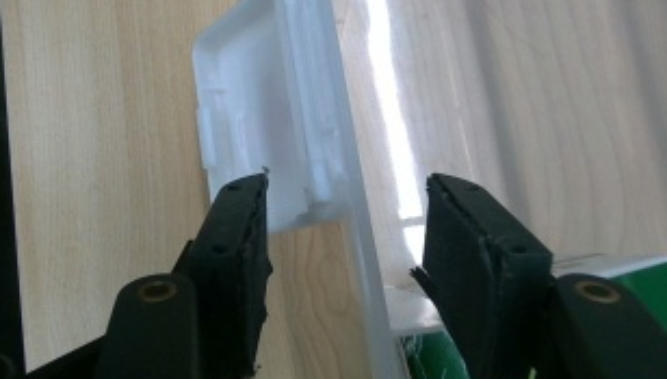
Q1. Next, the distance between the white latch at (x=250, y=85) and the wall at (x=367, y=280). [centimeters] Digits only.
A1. 6.9

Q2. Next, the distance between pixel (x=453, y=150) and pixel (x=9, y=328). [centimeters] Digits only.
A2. 22.8

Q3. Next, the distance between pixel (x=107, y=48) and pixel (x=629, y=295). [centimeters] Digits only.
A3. 21.4

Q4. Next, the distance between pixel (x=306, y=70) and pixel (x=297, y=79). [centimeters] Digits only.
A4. 0.3

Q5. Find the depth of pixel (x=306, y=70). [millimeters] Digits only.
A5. 107

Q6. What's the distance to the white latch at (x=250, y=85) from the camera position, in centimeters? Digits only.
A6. 14.0

